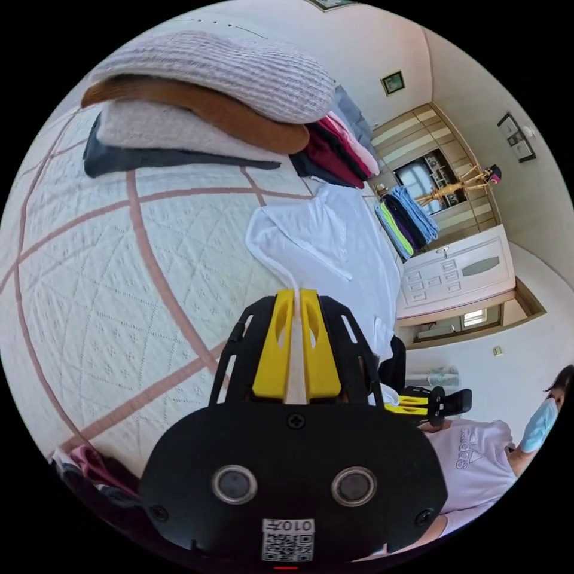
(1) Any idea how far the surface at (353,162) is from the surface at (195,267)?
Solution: roughly 19.2 inches
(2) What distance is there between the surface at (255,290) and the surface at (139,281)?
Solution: roughly 5.2 inches
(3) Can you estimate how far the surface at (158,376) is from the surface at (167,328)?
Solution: roughly 1.8 inches
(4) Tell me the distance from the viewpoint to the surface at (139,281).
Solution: roughly 4.9 inches
